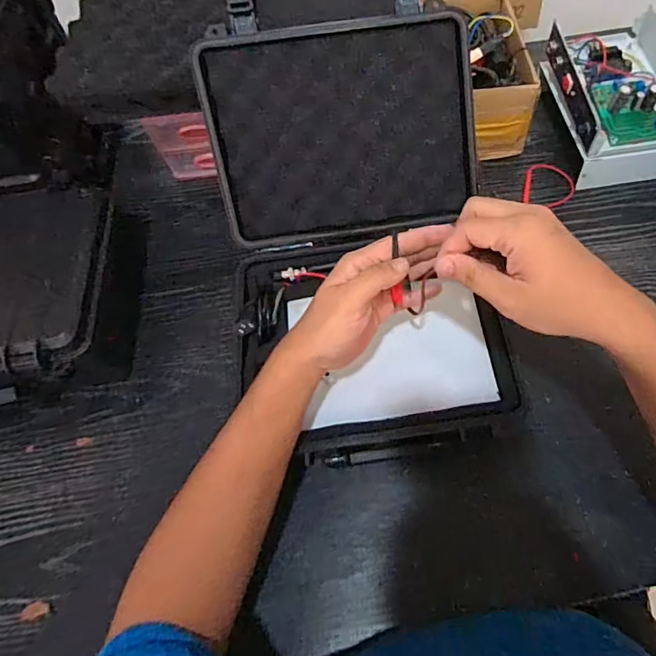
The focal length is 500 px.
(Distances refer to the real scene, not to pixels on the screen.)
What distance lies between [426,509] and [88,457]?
37.2 centimetres

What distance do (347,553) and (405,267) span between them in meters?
0.307

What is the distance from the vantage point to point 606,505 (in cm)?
51.5

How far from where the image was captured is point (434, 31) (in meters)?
0.459

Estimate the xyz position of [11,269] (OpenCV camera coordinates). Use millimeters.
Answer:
(-338, -70, 590)

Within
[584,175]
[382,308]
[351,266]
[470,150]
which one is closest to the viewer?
[351,266]

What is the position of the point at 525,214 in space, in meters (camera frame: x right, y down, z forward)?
(0.138, -0.080, 0.323)

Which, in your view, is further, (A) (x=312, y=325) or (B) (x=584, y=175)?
(B) (x=584, y=175)

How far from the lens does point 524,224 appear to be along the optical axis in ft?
1.046

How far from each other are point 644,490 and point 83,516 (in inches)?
23.13

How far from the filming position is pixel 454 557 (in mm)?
517

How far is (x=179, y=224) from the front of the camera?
2.512ft

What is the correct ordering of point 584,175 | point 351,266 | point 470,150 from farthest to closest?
1. point 584,175
2. point 470,150
3. point 351,266

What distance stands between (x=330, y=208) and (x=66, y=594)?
46.5 cm

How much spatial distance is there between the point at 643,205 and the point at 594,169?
8.7cm

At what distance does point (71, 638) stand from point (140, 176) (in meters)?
0.536

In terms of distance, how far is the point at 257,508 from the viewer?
0.433m

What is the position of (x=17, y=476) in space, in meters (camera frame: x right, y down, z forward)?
(-0.324, 0.151, 0.613)

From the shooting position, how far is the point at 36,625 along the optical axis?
1.847 feet

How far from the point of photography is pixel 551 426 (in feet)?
1.761

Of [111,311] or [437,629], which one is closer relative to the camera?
[437,629]

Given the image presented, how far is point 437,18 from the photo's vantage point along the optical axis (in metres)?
0.451
